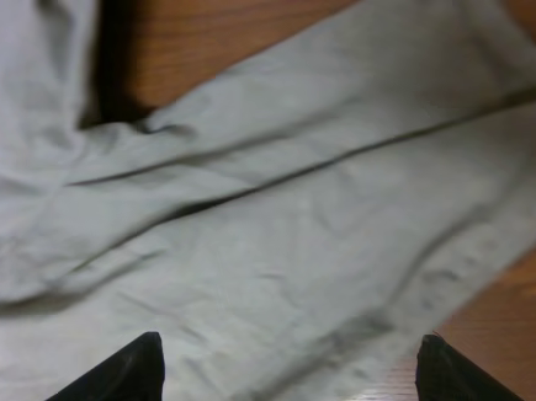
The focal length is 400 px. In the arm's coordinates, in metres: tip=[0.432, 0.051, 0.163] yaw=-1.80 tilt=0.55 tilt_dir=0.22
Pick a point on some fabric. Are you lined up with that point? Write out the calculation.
Fabric: at (276, 225)
Going straight down, the gripper lands at: (360, 290)
Error right in the picture ≈ -0.057 m
Error up in the picture ≈ 0.042 m
Picture right, in the arm's axes = (cos(yaw), sin(yaw)) = (cos(-1.80), sin(-1.80)) = (-0.227, -0.974)
Picture up, in the arm's axes = (-sin(yaw), cos(yaw)) = (0.974, -0.227)
Move = error right * picture right + error up * picture up = -0.057 * (-0.227, -0.974) + 0.042 * (0.974, -0.227) = (0.054, 0.046) m
New position = tip + move = (0.432, 0.051) + (0.054, 0.046) = (0.486, 0.097) m
Length of the move = sqrt(0.054^2 + 0.046^2) = 0.071 m
Lined up (within 0.02 m)? 0.071 >= 0.02, so no
